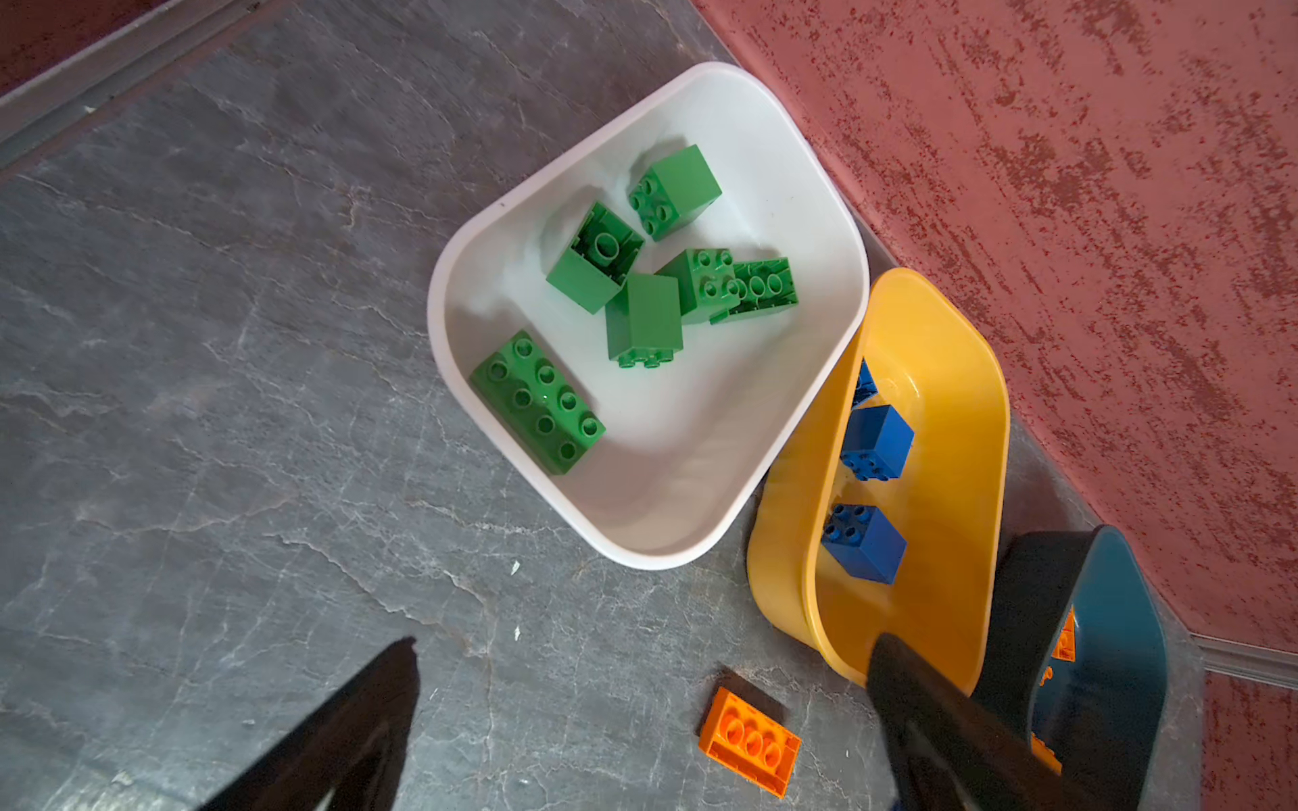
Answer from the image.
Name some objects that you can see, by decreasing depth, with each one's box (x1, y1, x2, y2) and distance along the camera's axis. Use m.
dark blue plastic bin: [972, 526, 1167, 811], 0.413 m
yellow plastic bin: [748, 268, 1010, 694], 0.370 m
blue toy block: [840, 406, 915, 481], 0.315 m
green toy block: [710, 257, 798, 324], 0.303 m
blue toy block: [822, 504, 907, 585], 0.297 m
white plastic bin: [428, 63, 869, 569], 0.278 m
green toy block: [628, 145, 721, 241], 0.266 m
orange toy block: [700, 688, 801, 799], 0.264 m
green toy block: [656, 249, 740, 324], 0.256 m
green toy block: [606, 274, 683, 368], 0.242 m
green toy block: [547, 201, 644, 314], 0.231 m
green toy block: [470, 330, 605, 475], 0.218 m

